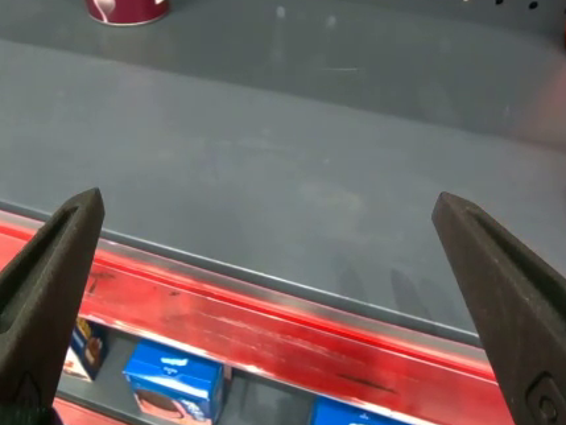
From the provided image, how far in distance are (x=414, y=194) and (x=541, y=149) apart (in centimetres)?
8.4

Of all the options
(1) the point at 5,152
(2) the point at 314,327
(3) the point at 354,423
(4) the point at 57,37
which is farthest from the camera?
(3) the point at 354,423

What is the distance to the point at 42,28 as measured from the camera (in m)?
0.312

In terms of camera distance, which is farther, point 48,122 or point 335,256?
point 48,122

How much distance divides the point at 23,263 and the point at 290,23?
298mm

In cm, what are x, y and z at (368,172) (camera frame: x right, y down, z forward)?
(4.4, -2.1, 23.6)

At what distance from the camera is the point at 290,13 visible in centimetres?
34.2

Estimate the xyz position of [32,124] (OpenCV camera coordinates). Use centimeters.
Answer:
(-15.0, -5.2, 24.6)

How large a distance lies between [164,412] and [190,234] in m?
0.356

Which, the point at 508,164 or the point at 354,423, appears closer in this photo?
the point at 508,164

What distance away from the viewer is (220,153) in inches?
9.41

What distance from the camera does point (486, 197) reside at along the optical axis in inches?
9.01

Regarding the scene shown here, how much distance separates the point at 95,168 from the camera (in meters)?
0.227

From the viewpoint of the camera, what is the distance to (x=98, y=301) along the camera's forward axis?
20.9 cm

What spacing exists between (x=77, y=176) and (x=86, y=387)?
38.7 centimetres

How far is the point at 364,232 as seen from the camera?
210 mm

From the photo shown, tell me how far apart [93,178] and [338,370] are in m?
0.155

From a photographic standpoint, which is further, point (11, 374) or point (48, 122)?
point (48, 122)

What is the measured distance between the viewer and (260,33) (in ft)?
1.053

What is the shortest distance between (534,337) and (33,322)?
93 millimetres

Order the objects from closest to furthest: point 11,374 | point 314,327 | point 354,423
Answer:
1. point 11,374
2. point 314,327
3. point 354,423

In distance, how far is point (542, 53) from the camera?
0.320 metres

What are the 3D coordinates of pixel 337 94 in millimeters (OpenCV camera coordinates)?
(33, -74, 278)
